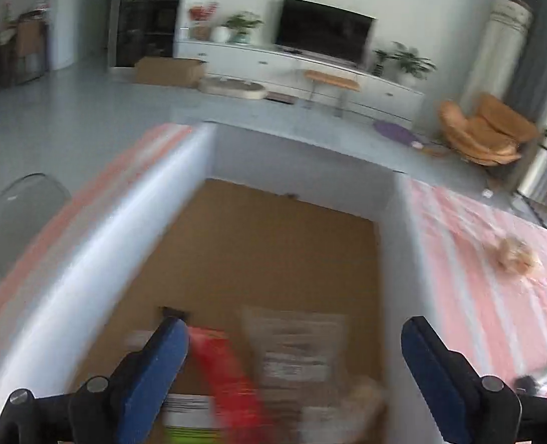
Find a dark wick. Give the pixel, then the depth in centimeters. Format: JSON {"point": null, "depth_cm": null}
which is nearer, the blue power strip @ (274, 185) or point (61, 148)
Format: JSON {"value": null}
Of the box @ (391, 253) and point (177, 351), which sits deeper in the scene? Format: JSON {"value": "box @ (391, 253)"}
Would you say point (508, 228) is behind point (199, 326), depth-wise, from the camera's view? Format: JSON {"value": true}
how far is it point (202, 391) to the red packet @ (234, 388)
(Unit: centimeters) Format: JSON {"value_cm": 3.9}
